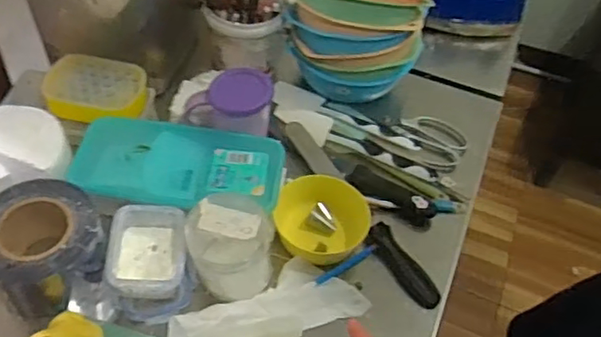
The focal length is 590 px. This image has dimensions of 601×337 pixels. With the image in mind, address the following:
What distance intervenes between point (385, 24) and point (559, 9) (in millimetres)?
1199

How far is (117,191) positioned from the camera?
0.701 metres

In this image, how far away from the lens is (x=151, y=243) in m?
0.691

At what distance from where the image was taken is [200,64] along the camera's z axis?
3.078ft

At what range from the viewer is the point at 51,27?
84.3 centimetres

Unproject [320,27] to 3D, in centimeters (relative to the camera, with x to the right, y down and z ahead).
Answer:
(2.7, -20.1, 83.3)

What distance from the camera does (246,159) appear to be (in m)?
0.732

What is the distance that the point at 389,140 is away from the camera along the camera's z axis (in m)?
0.828

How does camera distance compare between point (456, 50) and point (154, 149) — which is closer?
point (154, 149)

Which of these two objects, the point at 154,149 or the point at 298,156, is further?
the point at 298,156

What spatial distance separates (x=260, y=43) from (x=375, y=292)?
1.268 feet

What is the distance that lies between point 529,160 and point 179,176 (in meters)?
1.383

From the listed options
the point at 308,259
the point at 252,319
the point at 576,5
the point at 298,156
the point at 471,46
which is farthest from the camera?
the point at 576,5

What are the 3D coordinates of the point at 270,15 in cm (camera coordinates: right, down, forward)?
(-4.5, -22.1, 83.6)

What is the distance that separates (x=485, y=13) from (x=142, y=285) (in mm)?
707

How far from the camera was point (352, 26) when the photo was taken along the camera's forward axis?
822mm

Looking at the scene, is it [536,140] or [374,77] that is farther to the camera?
[536,140]

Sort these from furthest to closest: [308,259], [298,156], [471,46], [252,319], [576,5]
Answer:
[576,5] > [471,46] > [298,156] > [308,259] > [252,319]

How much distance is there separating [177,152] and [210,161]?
0.044 meters

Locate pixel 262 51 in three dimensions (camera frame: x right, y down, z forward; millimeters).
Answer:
(-58, -175, 867)

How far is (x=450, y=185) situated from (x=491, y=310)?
2.541 ft

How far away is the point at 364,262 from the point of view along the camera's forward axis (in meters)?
0.734

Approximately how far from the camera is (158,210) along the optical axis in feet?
2.200
